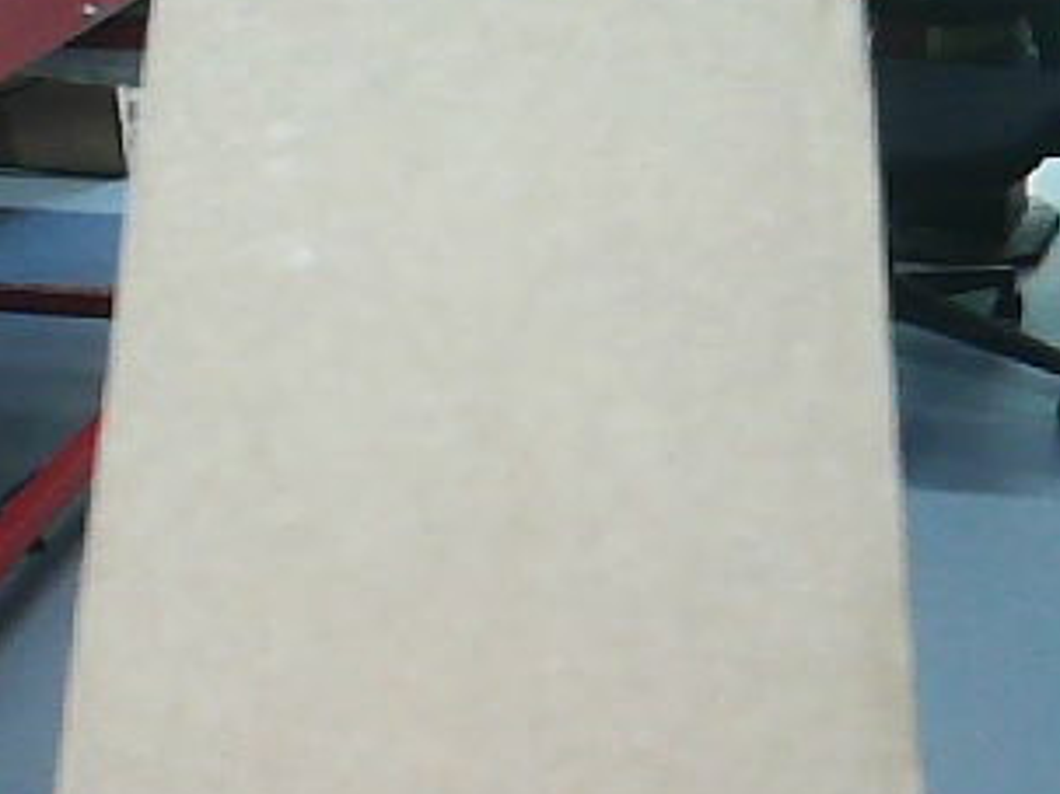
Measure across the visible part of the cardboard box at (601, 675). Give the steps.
Actual size ≈ 4.3 cm
Opposite edges: (71, 675), (911, 675)
Size in the image = 911 − 71 = 840 px
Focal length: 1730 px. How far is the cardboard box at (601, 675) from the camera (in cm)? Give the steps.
Distance from the camera = focal length × actual size ÷ size in the image = 1730 × 4.3 ÷ 840 = 8.9 cm
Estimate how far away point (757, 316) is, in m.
0.095
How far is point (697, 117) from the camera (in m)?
0.099
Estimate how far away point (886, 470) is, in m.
0.093
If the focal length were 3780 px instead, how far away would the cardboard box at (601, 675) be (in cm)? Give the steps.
Distance from the camera = focal length × actual size ÷ size in the image = 3780 × 4.3 ÷ 840 = 19.4 cm
